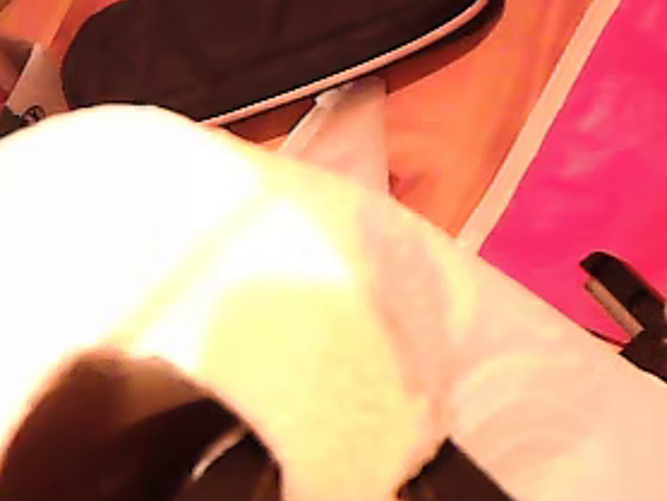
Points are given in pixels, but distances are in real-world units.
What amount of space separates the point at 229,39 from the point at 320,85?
54 millimetres

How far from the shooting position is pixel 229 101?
54.8 cm

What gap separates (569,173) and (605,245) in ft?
0.14

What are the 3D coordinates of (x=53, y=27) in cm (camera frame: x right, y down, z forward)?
(-17.7, -14.1, 67.6)

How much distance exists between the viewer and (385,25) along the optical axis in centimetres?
52.9

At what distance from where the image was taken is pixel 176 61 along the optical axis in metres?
0.56

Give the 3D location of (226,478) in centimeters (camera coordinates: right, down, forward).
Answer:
(-1.1, 2.3, 11.3)

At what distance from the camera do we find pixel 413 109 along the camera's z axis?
544mm

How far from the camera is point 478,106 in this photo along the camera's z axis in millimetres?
531

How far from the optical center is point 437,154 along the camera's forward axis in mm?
525

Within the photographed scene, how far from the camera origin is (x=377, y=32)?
1.738 ft

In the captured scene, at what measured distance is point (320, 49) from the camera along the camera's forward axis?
536 millimetres

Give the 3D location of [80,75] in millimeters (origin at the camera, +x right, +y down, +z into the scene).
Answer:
(-136, -94, 574)

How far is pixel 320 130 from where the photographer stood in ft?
1.82
